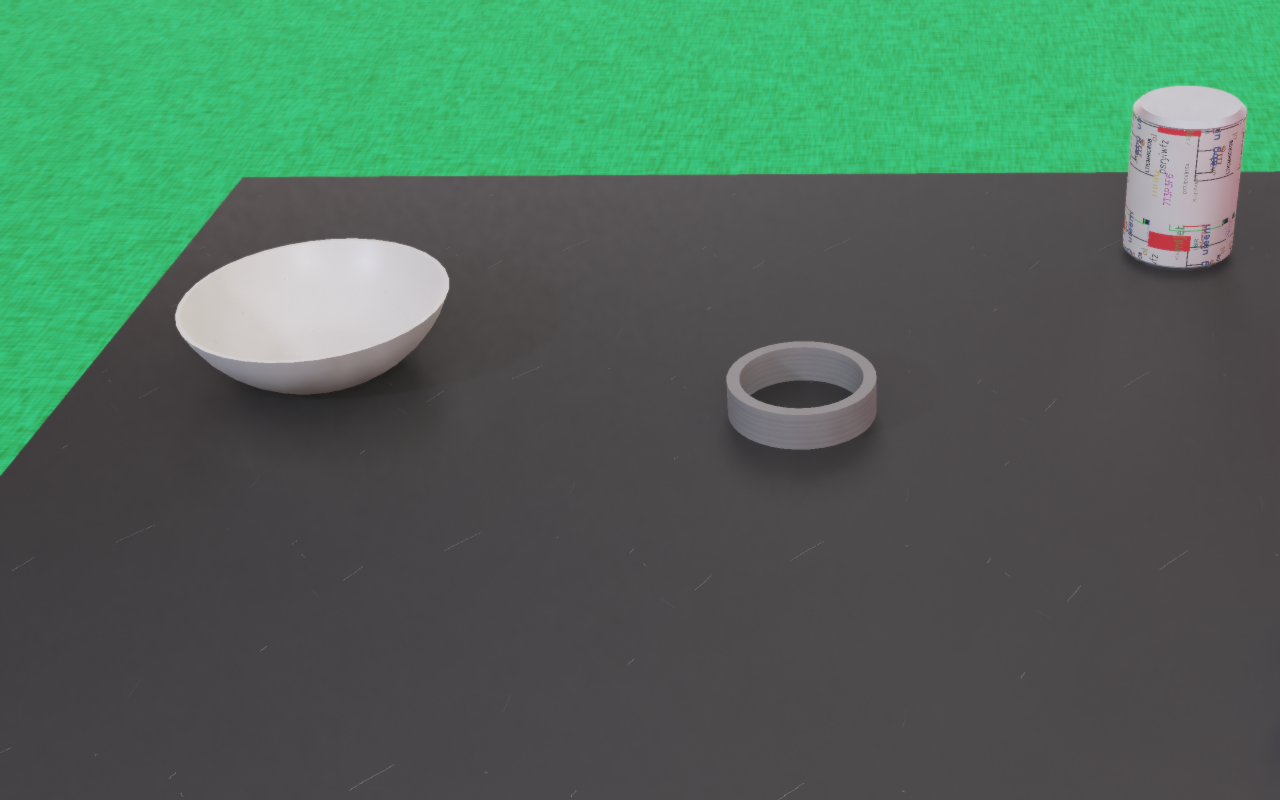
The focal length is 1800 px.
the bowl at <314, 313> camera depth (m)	1.25
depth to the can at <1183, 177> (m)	1.20
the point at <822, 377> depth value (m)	1.14
